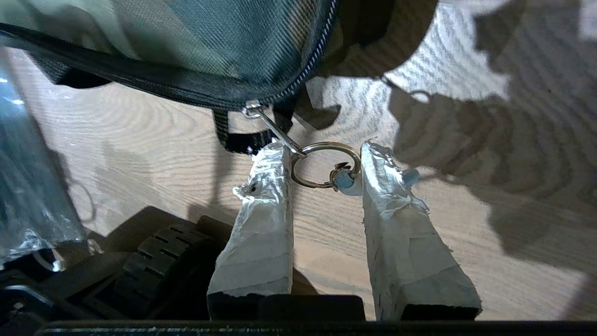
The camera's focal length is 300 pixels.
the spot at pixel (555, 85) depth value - 213 mm
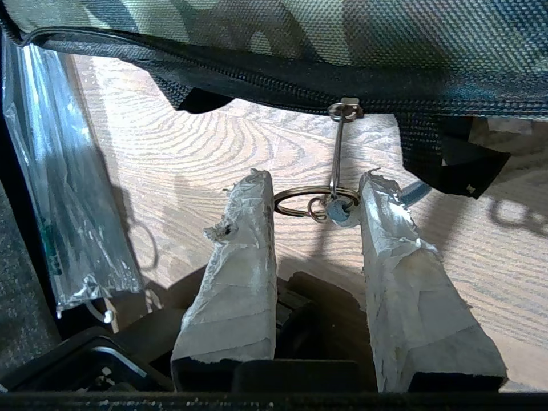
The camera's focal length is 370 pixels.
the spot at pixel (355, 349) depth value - 402 mm
